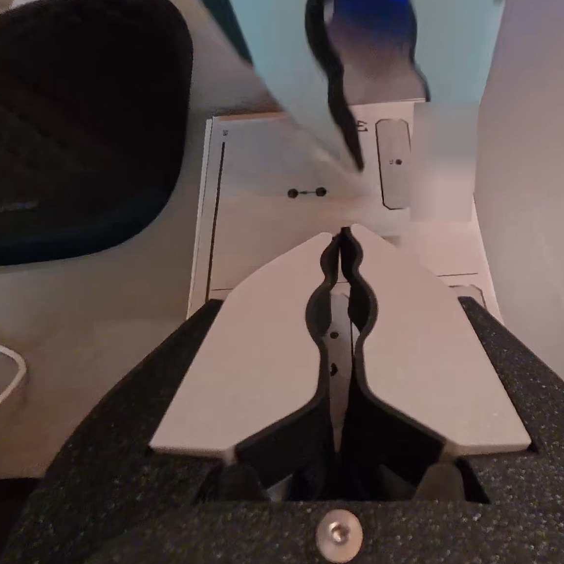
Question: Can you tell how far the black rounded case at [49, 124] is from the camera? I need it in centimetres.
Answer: 21.4

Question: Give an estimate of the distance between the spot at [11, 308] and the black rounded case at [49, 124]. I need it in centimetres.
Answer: 9.1

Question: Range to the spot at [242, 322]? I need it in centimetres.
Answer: 9.1

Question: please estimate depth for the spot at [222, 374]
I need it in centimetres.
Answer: 8.0

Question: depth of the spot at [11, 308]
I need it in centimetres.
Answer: 19.7

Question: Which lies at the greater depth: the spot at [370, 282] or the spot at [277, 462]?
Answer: spot at [370, 282]

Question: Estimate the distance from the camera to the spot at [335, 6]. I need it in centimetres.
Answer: 24.6

